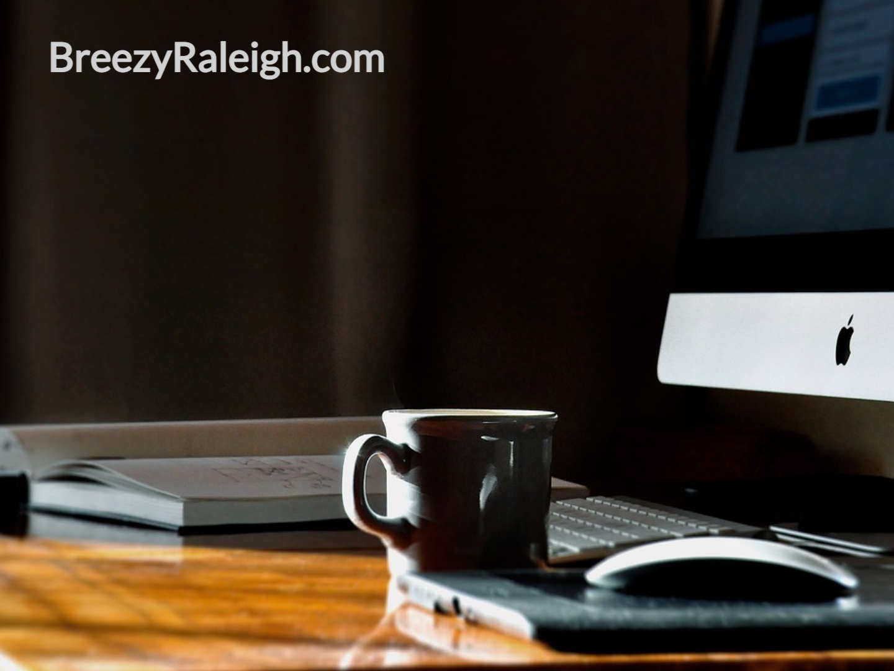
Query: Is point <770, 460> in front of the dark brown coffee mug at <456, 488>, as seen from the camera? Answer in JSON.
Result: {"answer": false}
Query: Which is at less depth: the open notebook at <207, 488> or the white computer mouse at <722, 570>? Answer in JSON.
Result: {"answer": "white computer mouse"}
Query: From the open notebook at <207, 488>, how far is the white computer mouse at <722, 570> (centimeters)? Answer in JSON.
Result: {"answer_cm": 43.9}
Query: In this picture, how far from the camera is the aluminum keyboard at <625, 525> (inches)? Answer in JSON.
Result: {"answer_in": 41.0}
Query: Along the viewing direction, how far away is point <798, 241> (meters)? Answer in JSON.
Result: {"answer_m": 1.220}
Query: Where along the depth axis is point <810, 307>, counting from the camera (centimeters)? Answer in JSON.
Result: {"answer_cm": 117.4}
